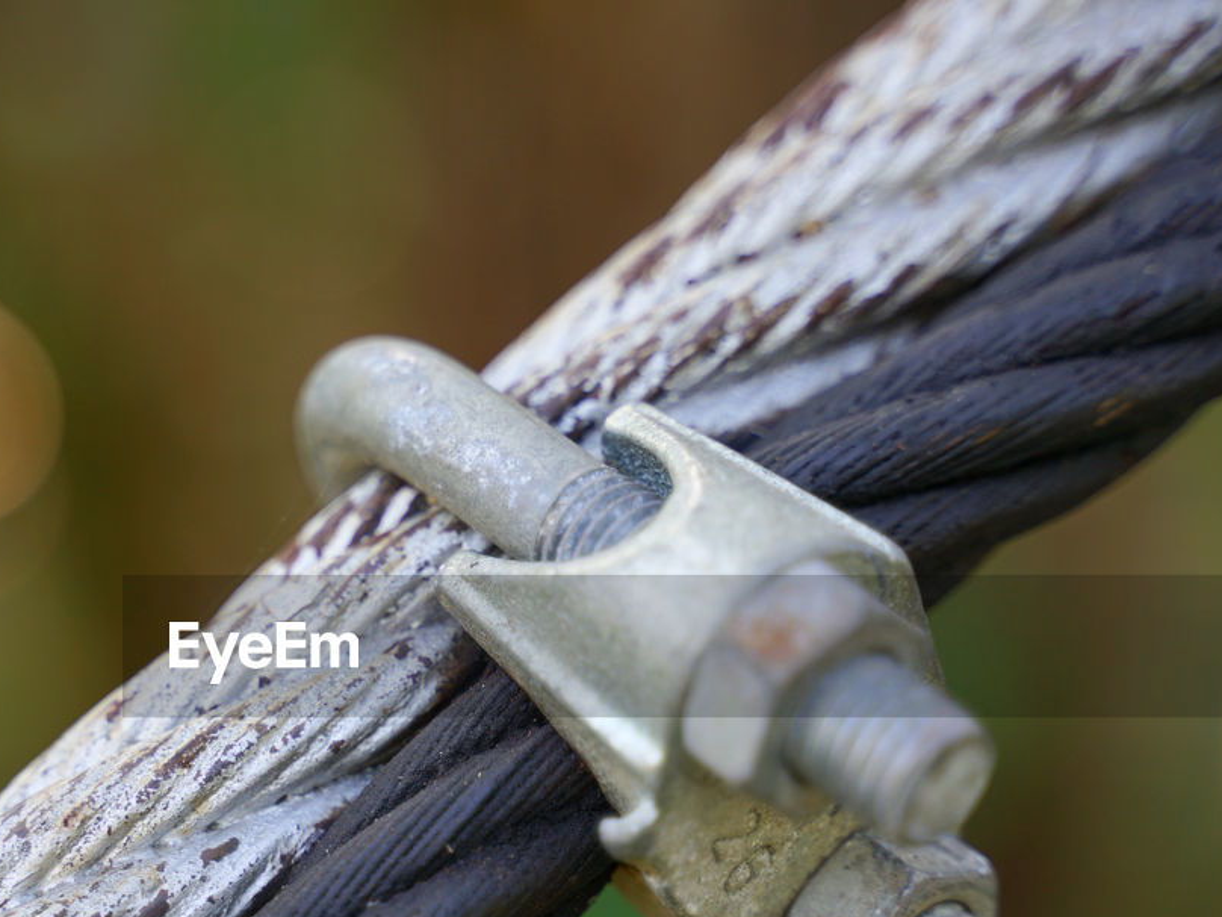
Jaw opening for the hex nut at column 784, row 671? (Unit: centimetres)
About 1.6 centimetres.
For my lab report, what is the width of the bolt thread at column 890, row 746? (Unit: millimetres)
About 9 millimetres.
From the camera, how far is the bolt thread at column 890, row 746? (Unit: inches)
About 3.7 inches.
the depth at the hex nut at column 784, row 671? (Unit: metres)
About 0.099 metres.
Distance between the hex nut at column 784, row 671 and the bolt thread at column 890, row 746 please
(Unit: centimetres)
About 0.8 centimetres.
